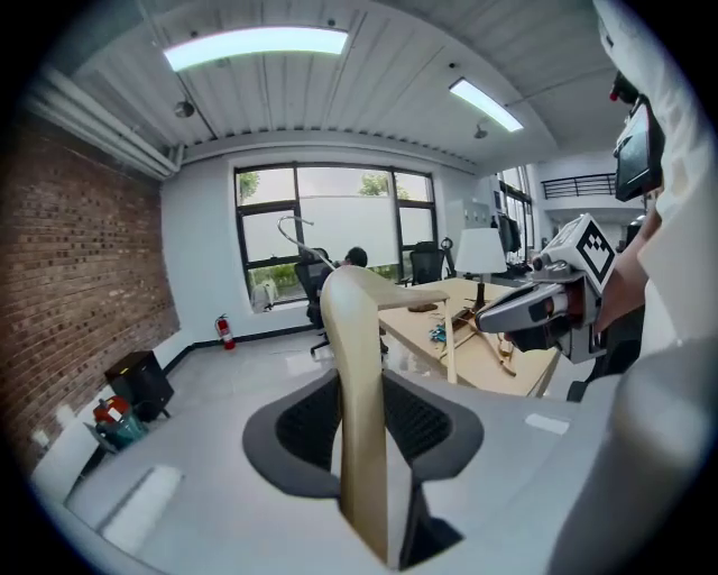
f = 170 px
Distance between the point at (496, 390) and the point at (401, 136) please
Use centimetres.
~328.3 cm
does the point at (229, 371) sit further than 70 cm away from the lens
Yep
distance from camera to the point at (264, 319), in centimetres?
~219.9 cm
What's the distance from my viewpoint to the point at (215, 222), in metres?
~1.810 m
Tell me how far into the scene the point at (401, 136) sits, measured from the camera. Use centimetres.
~217.2 cm
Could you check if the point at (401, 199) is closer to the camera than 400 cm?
Yep
